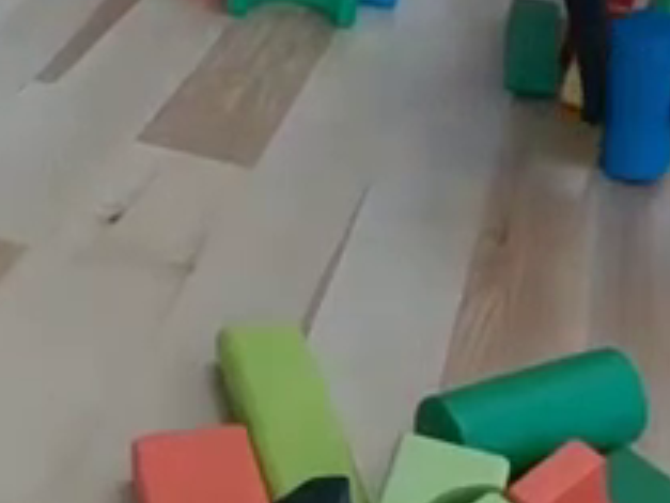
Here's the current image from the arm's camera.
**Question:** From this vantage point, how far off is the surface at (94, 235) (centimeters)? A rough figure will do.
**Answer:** I'd estimate 36 cm.

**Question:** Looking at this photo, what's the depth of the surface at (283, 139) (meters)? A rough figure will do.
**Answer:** About 0.42 m.

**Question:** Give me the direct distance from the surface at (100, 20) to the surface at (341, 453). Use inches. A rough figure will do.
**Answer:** About 11 in, straight-line.

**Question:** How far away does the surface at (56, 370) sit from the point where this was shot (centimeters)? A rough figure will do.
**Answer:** The camera is 31 cm from the surface at (56, 370).

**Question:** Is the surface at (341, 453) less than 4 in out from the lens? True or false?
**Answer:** false

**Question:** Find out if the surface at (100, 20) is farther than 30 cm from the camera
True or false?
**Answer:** true

